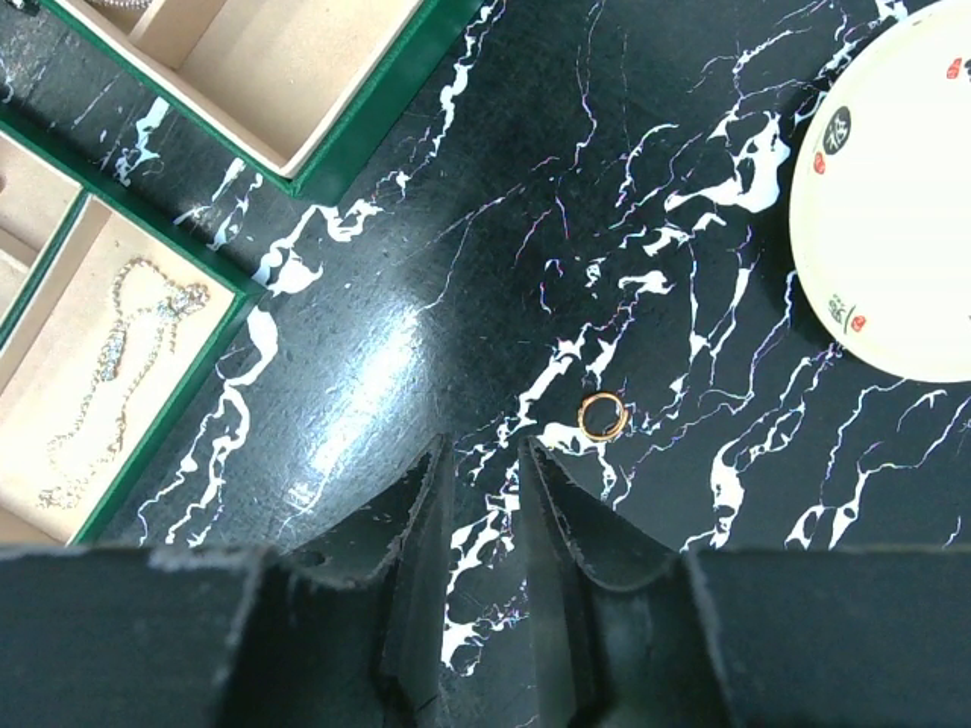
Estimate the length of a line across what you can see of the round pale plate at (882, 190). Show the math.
Real size ≈ 13.0 cm
Opposite edges: (880, 37), (880, 367)
Apparent size = 367 − 37 = 330 px
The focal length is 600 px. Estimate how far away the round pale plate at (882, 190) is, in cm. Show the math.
Depth = focal length × real size / apparent size = 600 × 13.0 / 330 = 23.6 cm
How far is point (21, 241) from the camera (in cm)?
23.5
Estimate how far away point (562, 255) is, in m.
0.251
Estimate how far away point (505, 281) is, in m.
0.252
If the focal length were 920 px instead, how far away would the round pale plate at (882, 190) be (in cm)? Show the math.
Depth = focal length × real size / apparent size = 920 × 13.0 / 330 = 36.2 cm
